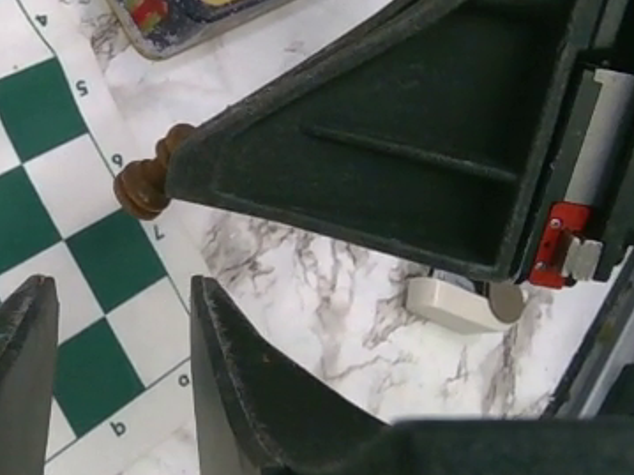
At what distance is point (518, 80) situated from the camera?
0.593 feet

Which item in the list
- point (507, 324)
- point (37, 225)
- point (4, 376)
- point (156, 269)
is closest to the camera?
point (4, 376)

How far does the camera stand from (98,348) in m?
0.317

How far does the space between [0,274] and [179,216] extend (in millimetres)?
91

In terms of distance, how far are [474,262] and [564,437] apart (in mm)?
149

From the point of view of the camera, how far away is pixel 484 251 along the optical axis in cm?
18.5

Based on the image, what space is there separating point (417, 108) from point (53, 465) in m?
0.208

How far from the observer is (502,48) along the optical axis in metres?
0.179

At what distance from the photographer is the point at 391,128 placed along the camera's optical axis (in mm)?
184

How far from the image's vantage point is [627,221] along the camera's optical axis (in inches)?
6.92

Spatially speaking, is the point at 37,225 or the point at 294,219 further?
the point at 37,225

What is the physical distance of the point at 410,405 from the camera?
426 mm

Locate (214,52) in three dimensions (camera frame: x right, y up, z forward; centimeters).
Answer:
(-5.3, 9.6, 39.0)

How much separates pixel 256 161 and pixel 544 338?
14.24 inches

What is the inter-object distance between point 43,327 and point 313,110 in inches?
3.54

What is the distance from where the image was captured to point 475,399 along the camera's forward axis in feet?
1.501

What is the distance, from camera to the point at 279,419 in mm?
82

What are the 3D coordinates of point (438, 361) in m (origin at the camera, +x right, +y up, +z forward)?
(0.064, -0.067, 0.445)

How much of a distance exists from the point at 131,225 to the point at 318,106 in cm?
17.9

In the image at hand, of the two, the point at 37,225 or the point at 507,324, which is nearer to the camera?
the point at 37,225

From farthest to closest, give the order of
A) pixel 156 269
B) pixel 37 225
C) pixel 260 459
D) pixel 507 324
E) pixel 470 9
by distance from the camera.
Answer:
pixel 507 324 > pixel 156 269 > pixel 37 225 > pixel 470 9 > pixel 260 459

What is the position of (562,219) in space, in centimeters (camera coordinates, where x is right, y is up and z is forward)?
(5.2, 0.4, 18.0)
